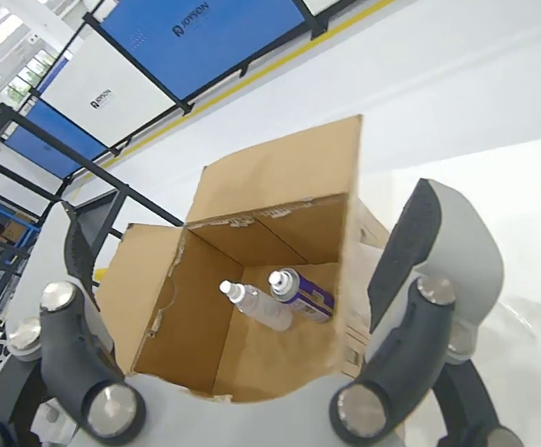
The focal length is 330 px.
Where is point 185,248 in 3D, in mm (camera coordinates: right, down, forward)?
(-137, 45, 538)

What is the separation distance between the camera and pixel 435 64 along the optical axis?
1.381 m

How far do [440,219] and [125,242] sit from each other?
58.7 cm

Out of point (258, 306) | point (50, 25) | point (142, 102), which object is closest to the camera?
point (258, 306)

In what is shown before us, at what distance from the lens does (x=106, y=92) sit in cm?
269.5

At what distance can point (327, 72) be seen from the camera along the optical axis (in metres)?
1.873

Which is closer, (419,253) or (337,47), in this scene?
(419,253)

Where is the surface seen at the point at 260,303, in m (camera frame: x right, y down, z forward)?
(-0.015, 0.109, 0.471)

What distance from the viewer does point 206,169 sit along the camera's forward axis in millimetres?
587

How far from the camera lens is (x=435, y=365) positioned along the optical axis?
0.226 ft

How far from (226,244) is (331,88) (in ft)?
4.861

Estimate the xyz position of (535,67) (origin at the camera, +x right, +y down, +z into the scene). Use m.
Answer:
(0.929, -0.525, 1.087)

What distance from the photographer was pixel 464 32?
53.32 inches

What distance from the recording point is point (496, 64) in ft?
3.908

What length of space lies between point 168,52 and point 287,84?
1.038 metres

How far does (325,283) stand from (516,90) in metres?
1.101

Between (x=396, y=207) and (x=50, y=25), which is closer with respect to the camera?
(x=396, y=207)

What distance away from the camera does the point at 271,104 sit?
6.774 feet

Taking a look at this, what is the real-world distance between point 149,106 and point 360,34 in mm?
1884

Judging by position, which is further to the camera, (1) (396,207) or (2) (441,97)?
(2) (441,97)

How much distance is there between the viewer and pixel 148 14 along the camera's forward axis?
6.969 ft

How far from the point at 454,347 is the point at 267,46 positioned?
2531 millimetres

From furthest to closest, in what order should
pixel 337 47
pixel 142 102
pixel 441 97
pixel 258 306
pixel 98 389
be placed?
pixel 142 102 > pixel 337 47 > pixel 441 97 > pixel 258 306 > pixel 98 389
